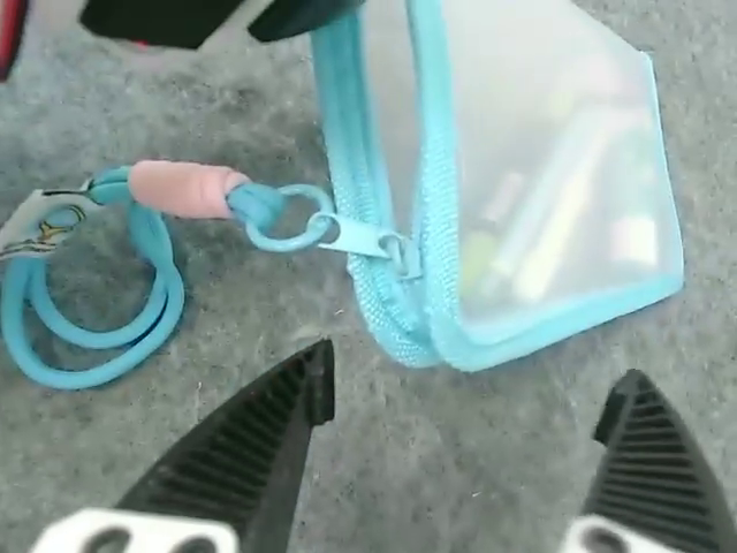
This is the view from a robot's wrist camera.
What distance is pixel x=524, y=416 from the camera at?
Estimated at 22.9 cm.
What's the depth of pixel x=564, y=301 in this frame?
24.7 cm, roughly.
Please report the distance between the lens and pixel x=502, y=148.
Roughly 24.9 cm.
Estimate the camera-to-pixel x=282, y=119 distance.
Around 21.9 cm.
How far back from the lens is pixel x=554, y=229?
Somewhere near 25.4 cm.
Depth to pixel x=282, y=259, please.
It's about 20.7 cm away.
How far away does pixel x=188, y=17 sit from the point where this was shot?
Looks like 9.5 cm.
